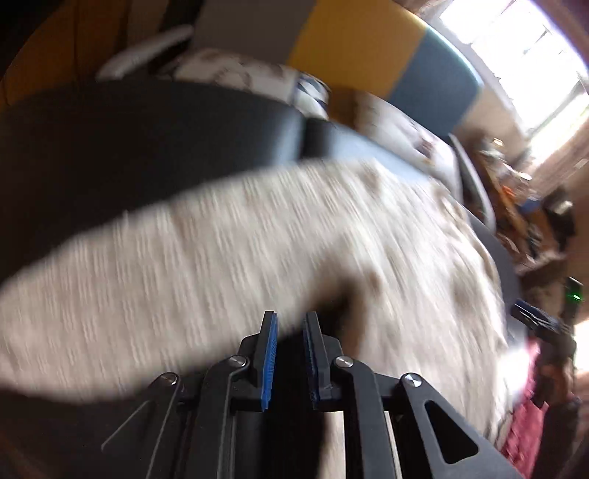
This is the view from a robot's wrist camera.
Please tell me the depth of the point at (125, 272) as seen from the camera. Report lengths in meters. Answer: 0.129
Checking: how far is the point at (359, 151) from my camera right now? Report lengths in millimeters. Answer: 297
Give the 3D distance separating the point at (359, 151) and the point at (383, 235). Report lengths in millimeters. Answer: 165
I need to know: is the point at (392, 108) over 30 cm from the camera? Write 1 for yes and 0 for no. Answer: 1
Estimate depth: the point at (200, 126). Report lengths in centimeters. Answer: 21.4
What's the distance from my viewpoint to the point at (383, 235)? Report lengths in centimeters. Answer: 20.2
